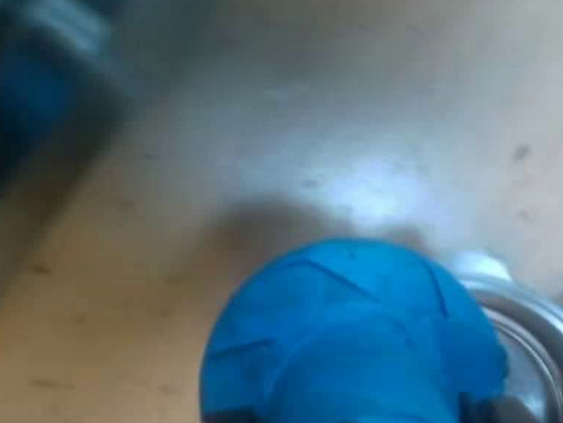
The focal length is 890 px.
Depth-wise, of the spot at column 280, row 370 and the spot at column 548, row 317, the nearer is the spot at column 280, row 370.
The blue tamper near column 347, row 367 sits 4.2 inches from the camera.
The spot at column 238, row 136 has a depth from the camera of 7.6 inches.
